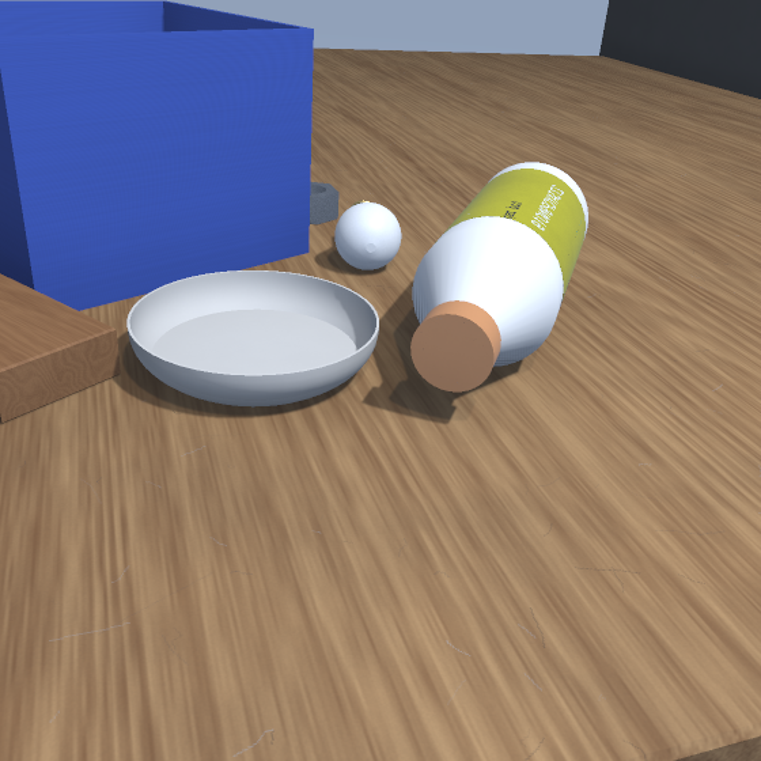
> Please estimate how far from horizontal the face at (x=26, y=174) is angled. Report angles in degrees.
90
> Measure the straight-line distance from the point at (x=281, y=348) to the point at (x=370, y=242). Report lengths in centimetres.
10.0
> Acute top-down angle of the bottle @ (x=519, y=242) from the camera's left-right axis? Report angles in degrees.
71
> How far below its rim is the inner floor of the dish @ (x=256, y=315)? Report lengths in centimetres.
1.6
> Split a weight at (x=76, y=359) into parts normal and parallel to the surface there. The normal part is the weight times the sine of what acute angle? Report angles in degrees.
0
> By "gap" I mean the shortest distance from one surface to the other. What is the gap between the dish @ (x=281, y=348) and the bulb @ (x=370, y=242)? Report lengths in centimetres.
5.5
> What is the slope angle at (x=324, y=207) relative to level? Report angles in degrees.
90
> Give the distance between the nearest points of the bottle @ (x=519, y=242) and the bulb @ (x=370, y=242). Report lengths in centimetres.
3.2
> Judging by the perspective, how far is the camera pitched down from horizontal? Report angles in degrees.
29
